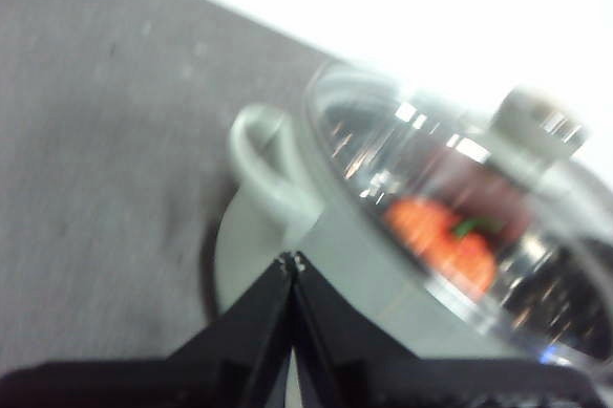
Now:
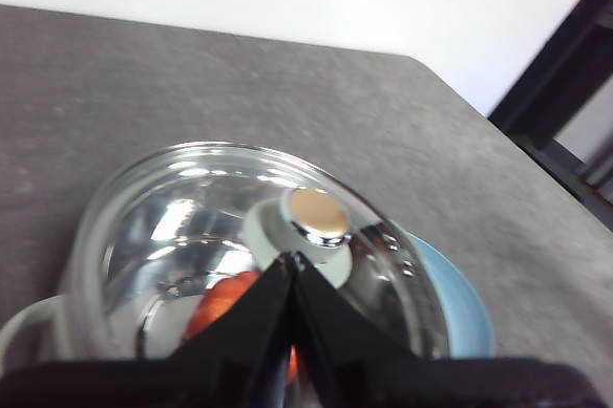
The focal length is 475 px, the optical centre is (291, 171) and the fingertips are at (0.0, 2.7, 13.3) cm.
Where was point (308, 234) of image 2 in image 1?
[542, 123]
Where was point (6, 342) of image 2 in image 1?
[244, 127]
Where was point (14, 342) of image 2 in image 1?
[251, 126]
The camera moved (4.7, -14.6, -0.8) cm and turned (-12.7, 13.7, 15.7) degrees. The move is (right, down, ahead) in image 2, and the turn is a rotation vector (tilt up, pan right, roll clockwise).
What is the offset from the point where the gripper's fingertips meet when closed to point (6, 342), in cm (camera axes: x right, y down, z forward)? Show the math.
In image 1: (244, 127)
Lens distortion: small
With the camera's turn undone = (244, 127) rotated by (12.7, -13.7, -15.7) degrees = (93, 45)
Disparity in y = 45 - 342 = -297 px
Pixels from centre = 45 - 171 = -126 px
Depth = (focal length * move down - pixels from centre * move ahead) / disparity = (475 * (-14.6) - (-126) * (-0.8)) / (-297) = (-6935 - 100.8) / (-297) = -7035.8 / (-297) = 23.7 cm
Right of the camera = (x - centre x) * depth / focal length = (6 - 291) * 23.7 / 475 = -14.2 cm
Down from the camera = (y - centre y) * depth / focal length = (342 - 171) * 23.7 / 475 = 8.5 cm
Offset = (right, down, depth) - fingertips = (-14.2, 8.5, 23.7) - (0.0, 2.7, 13.3) = (-14.2, 5.8, 10.4) cm
Between the fingers? no
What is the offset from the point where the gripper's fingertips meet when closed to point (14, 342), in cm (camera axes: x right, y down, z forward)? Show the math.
In image 1: (251, 126)
Lens distortion: small
With the camera's turn undone = (251, 126) rotated by (12.7, -13.7, -15.7) degrees = (101, 42)
Disparity in y = 42 - 342 = -300 px
Pixels from centre = 42 - 171 = -129 px
Depth = (focal length * move down - pixels from centre * move ahead) / disparity = (475 * (-14.6) - (-129) * (-0.8)) / (-300) = (-6935 - 103.2) / (-300) = -7038.2 / (-300) = 23.5 cm
Right of the camera = (x - centre x) * depth / focal length = (14 - 291) * 23.5 / 475 = -13.7 cm
Down from the camera = (y - centre y) * depth / focal length = (342 - 171) * 23.5 / 475 = 8.5 cm
Offset = (right, down, depth) - fingertips = (-13.7, 8.5, 23.5) - (0.0, 2.7, 13.3) = (-13.7, 5.8, 10.2) cm
Between the fingers? no
